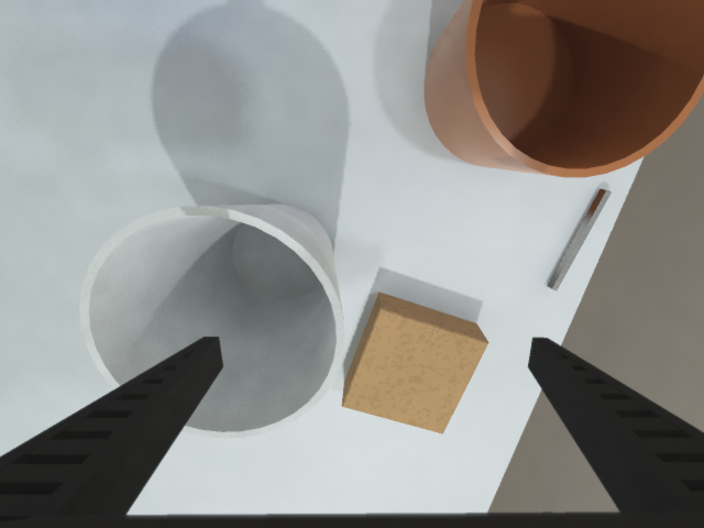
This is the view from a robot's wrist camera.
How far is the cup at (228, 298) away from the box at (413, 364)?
11.4 cm

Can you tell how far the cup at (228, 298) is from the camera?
20.6 cm

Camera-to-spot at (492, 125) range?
11.5 cm

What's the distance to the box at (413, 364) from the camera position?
21.3 cm

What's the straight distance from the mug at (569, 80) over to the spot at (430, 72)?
8.0 cm

